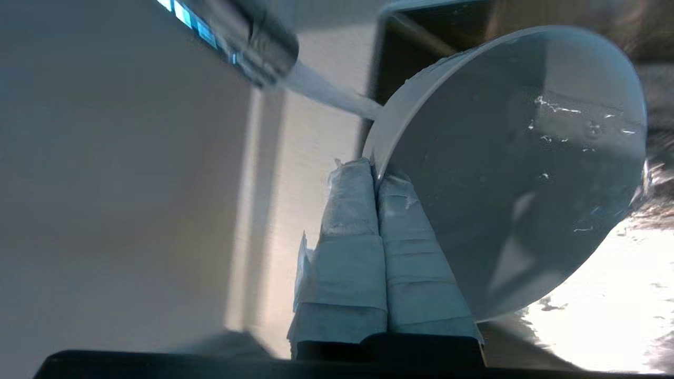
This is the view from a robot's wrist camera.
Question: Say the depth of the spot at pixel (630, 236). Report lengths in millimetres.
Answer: The distance from the camera to the spot at pixel (630, 236) is 398 millimetres.

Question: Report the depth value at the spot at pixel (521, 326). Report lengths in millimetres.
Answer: In camera coordinates, the spot at pixel (521, 326) has a depth of 470 millimetres.

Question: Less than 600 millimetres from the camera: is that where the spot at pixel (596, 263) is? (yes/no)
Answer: Yes

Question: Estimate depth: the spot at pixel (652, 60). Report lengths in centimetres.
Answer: The spot at pixel (652, 60) lies at roughly 37 centimetres from the camera.

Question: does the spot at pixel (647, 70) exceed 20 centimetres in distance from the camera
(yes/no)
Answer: Yes

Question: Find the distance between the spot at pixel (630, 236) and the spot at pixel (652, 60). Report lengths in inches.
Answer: The Euclidean distance from the spot at pixel (630, 236) to the spot at pixel (652, 60) measures 8 inches.

